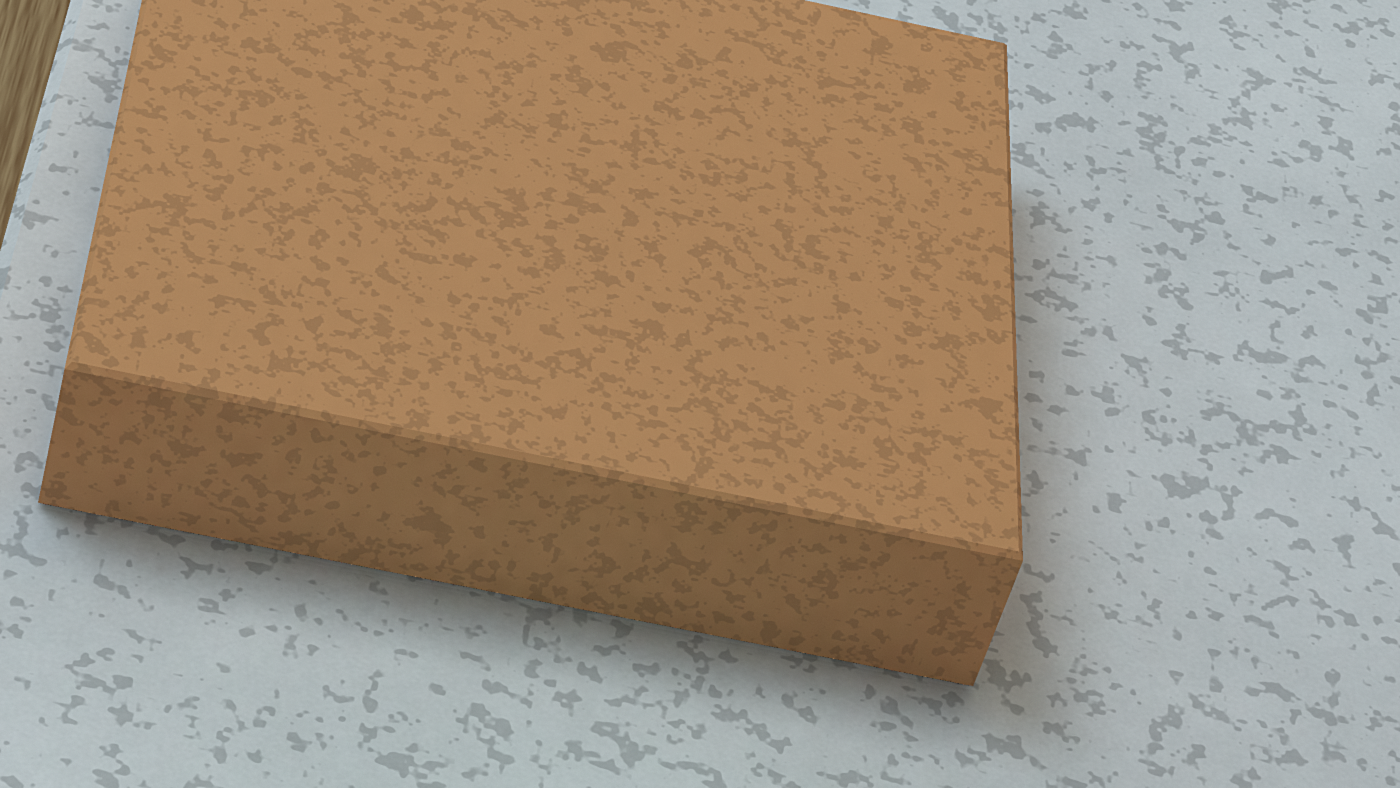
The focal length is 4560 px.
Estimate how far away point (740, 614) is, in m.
0.617
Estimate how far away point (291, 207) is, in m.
0.625
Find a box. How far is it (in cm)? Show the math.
Pixel: (569, 309)
Edge pixels: (102, 189), (1016, 368)
Size in pixels = sqrt((1016 - 102)^2 + (368 - 189)^2) = 931 px
Physical size: about 12.9 cm
Depth = focal length * physical size / size in pixels = 4560 * 12.9 / 931 = 63.2 cm
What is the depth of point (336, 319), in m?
0.611
